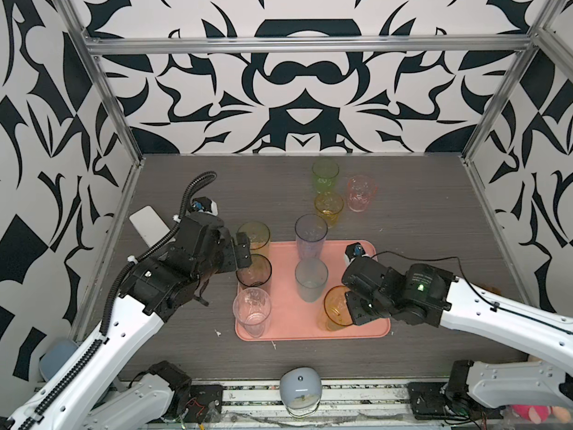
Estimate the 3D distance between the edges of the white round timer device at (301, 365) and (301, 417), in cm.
11.9
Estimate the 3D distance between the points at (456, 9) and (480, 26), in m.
0.106
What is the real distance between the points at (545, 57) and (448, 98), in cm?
27.6
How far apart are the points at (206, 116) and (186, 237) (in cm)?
70.9
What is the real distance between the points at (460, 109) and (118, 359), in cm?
116.9
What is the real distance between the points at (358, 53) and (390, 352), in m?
0.789
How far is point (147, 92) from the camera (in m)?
1.094
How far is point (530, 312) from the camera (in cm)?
46.4
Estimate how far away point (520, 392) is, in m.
0.549
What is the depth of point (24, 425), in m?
0.383
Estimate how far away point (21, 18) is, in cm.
75.2
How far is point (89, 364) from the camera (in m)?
0.422
